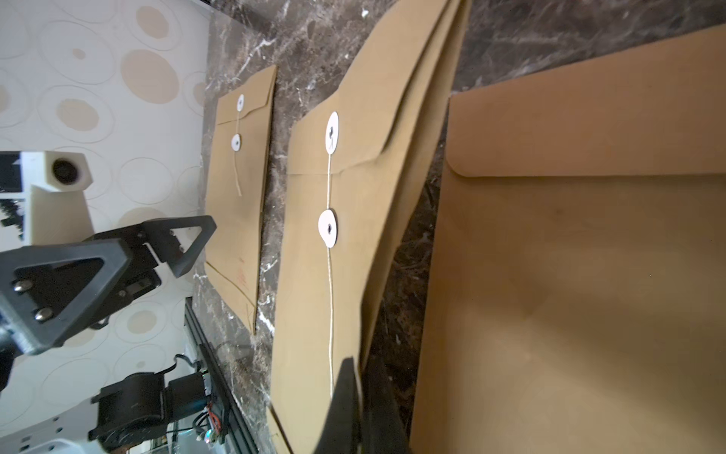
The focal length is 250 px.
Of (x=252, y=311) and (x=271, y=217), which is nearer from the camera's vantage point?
(x=271, y=217)

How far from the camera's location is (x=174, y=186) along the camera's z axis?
0.65 meters

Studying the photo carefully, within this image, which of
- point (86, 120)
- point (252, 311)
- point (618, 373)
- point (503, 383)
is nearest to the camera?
point (618, 373)

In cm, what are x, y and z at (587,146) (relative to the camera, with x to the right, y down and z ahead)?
(9.0, -3.0, 10.2)

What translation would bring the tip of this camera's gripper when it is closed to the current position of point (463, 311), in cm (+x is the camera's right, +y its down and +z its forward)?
(5.4, -0.8, 4.2)

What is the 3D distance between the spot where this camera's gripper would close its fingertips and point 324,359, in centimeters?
11.0

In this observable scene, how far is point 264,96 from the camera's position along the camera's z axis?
327 millimetres

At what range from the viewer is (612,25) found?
0.325 feet

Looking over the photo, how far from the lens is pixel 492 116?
127 mm

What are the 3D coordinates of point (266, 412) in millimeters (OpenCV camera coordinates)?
(-120, 218, 318)

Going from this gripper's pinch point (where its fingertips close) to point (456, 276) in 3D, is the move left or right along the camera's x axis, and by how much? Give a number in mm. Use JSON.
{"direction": "right", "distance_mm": 52}

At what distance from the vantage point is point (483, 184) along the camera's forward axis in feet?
0.43

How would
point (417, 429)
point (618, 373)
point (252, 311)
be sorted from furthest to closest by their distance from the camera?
point (252, 311), point (417, 429), point (618, 373)

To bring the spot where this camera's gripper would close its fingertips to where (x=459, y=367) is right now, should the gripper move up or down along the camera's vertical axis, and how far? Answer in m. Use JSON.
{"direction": "down", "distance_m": 0.021}

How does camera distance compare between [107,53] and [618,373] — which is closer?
[618,373]

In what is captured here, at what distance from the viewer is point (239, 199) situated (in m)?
0.40

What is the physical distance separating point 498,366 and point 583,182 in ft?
0.28

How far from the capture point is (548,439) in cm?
10.9

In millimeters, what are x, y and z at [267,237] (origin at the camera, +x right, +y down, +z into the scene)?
(-121, 13, 324)

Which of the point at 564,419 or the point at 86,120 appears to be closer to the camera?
the point at 564,419

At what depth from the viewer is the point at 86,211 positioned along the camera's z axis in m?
0.24

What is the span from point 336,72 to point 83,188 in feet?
0.82

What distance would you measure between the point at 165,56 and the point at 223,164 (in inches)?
14.59

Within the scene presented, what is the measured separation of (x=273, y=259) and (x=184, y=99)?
0.57m

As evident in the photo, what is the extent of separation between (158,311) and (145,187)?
1.001 feet

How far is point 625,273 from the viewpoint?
9.4 centimetres

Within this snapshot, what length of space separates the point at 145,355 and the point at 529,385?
2.913 ft
